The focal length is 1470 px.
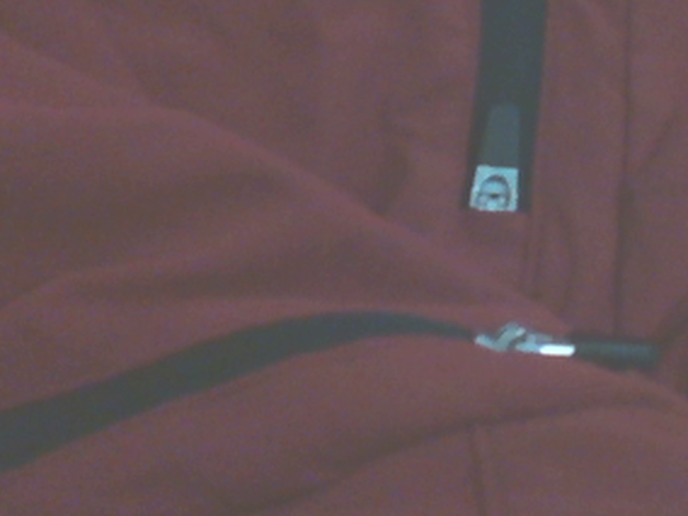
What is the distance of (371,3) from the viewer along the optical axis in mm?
338

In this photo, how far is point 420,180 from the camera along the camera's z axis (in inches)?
12.99

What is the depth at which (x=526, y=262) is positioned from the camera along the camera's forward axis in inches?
12.71

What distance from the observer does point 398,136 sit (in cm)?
33.3

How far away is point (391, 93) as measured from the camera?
335 millimetres

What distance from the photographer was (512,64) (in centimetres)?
33.3
